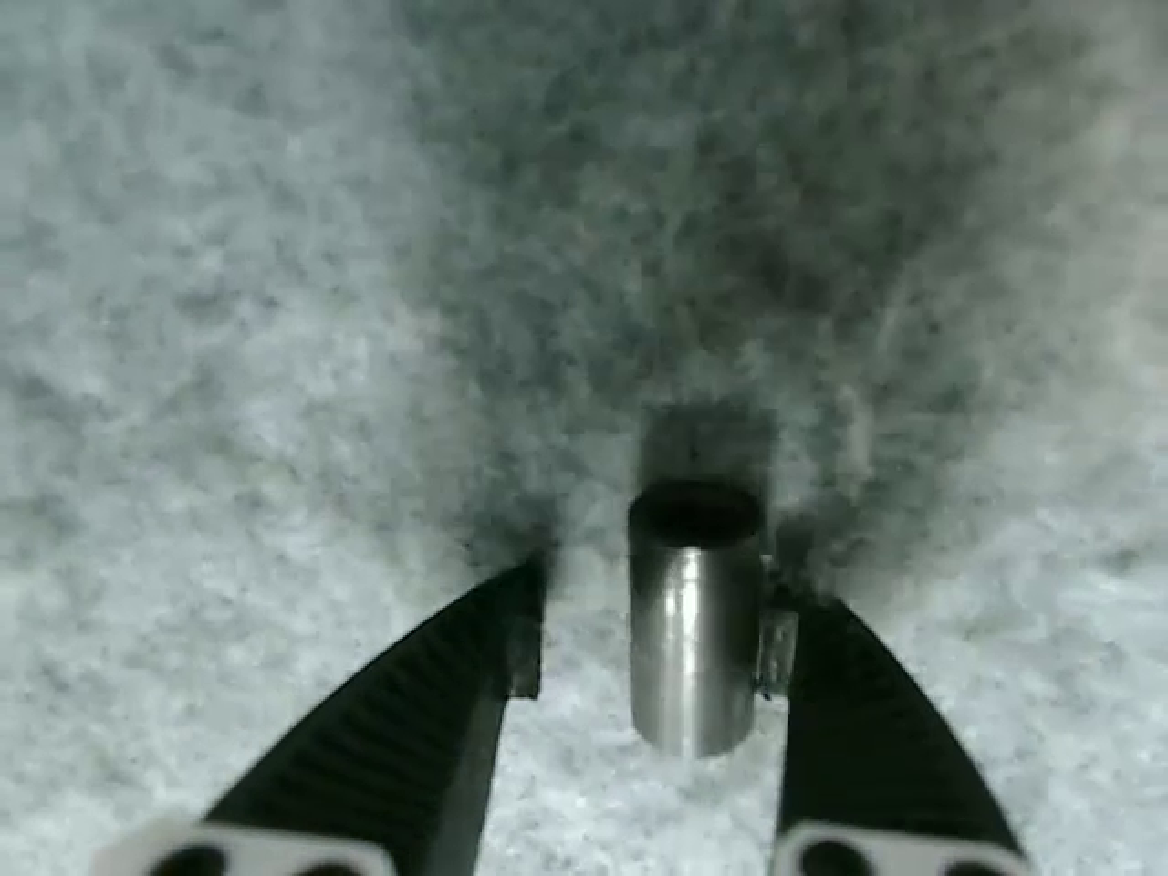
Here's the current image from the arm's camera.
What is the distance between the camera and the sleeve at (694, 623) in cm? Roughly is fine.
11 cm.

How long is the sleeve at (694, 623), as best you can tell in cm? Roughly is fine.
4 cm.

Can you tell whether the sleeve at (694, 623) is broader than 4 cm? (yes/no)
No.

